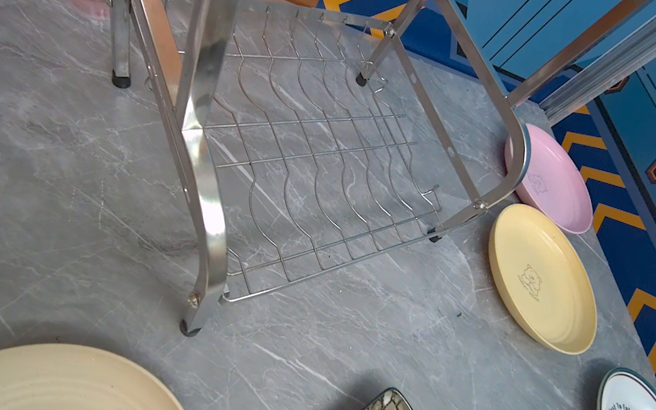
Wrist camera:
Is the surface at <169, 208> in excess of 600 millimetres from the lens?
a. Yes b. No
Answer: b. No
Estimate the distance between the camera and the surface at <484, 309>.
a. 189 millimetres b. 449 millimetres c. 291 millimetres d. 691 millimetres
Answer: b. 449 millimetres
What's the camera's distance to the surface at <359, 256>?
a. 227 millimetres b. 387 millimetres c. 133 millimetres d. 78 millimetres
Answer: b. 387 millimetres
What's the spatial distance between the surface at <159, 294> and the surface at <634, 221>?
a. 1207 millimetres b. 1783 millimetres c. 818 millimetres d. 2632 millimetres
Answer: c. 818 millimetres
